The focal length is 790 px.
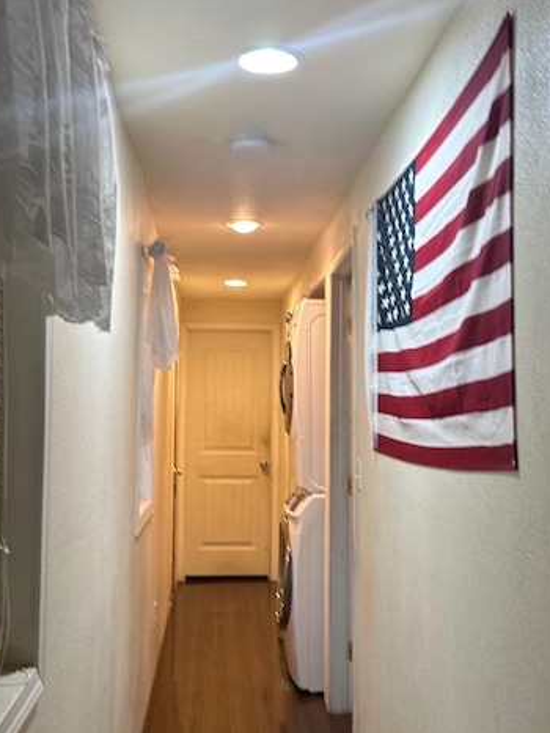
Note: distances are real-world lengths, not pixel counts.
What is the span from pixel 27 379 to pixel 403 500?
3.98 ft

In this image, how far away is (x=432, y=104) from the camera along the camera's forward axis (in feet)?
6.57

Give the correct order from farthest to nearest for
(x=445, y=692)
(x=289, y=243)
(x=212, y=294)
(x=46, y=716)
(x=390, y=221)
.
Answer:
(x=212, y=294) > (x=289, y=243) > (x=390, y=221) > (x=445, y=692) > (x=46, y=716)

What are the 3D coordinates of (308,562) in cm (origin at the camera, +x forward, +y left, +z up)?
(391, -17, -97)

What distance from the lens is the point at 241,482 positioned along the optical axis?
6.65 metres

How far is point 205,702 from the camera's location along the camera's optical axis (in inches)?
146

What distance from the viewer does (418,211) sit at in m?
2.06

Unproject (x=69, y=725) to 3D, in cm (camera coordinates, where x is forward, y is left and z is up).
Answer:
(168, 43, -76)

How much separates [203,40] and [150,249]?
4.13ft

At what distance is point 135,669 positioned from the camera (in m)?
3.01

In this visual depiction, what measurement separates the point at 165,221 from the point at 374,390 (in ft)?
5.52

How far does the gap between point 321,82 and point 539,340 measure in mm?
1164

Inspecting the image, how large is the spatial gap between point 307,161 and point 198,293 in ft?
11.8

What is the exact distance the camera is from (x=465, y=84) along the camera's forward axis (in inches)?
68.0

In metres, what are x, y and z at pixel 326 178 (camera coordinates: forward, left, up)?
(3.10, -0.20, 0.74)

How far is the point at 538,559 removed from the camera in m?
1.31

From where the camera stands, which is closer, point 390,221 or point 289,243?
point 390,221

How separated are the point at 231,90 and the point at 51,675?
1.55 m

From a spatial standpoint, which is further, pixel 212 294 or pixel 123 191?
pixel 212 294

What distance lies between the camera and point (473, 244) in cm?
163

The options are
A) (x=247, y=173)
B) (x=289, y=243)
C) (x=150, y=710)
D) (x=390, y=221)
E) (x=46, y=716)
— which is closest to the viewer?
(x=46, y=716)

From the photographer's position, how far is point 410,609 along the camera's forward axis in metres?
2.16

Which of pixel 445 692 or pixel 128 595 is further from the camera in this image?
pixel 128 595
